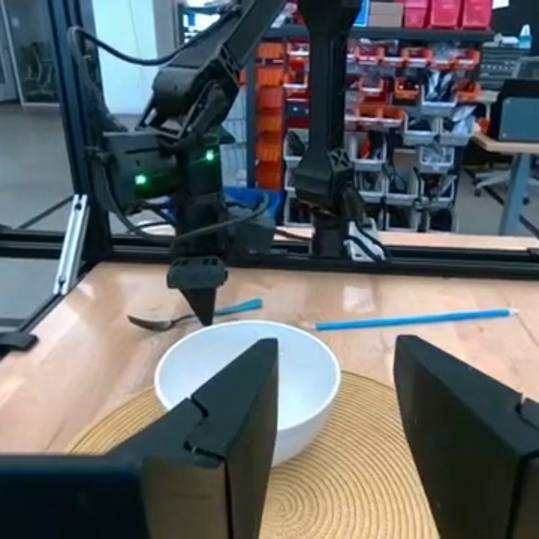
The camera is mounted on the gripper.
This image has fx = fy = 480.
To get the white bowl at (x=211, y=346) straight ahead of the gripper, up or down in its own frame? down
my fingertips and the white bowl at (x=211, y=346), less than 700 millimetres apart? yes
